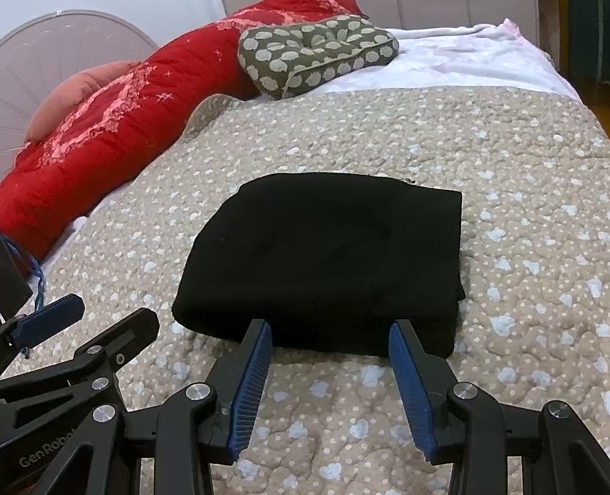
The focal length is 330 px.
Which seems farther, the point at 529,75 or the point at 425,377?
the point at 529,75

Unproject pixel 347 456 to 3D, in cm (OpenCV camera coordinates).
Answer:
(2.3, 12.1, 16.0)

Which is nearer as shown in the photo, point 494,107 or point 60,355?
point 60,355

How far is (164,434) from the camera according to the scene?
6.3cm

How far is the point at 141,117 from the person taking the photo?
1.825ft

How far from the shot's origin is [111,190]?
538mm

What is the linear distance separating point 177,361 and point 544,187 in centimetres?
38.3

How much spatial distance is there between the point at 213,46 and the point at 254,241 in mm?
648

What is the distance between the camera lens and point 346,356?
0.693 feet

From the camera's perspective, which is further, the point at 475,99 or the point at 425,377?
the point at 475,99

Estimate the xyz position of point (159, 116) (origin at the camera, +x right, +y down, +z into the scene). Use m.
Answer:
(-0.296, -0.260, 0.573)

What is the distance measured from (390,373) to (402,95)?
1.630 feet

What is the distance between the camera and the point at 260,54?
622mm

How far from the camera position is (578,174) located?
0.266 meters

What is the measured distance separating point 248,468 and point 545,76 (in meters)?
0.841

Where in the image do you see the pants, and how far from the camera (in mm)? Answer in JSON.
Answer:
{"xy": [331, 259], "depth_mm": 220}

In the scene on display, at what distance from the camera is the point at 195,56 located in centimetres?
63.4

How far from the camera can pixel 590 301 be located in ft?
0.562
